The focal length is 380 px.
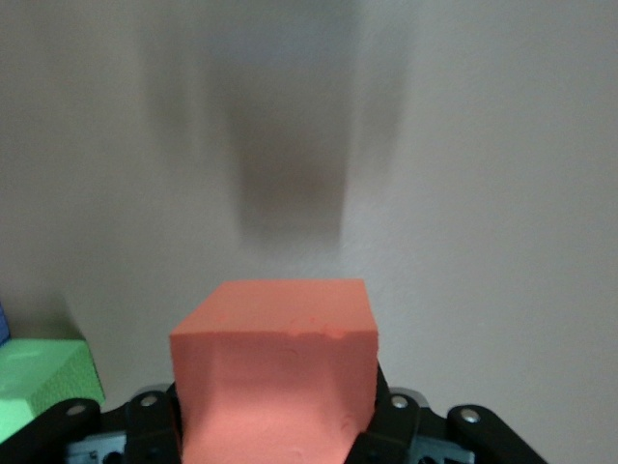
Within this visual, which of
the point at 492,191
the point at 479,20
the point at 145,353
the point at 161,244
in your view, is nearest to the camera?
the point at 479,20

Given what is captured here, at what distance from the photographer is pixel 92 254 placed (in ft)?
0.845

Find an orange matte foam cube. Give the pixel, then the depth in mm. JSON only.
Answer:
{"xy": [275, 372], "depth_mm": 107}

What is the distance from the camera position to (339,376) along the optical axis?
0.108m

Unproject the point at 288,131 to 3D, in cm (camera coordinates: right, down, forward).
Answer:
(-1.4, -6.2, 22.4)

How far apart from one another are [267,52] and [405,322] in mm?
195

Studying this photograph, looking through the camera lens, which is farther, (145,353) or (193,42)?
(145,353)

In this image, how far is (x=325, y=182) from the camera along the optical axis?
0.233 meters

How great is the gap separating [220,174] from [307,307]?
0.451 ft

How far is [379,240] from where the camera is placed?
0.803 feet

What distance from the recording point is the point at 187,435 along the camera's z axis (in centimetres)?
9.0

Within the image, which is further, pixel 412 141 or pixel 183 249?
pixel 183 249

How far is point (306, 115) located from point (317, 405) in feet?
0.538

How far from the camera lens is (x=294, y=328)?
0.108m

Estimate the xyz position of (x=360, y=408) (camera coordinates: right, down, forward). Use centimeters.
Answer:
(1.4, 5.0, 10.9)

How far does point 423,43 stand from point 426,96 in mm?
28

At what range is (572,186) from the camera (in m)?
0.228

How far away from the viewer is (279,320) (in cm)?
11.4
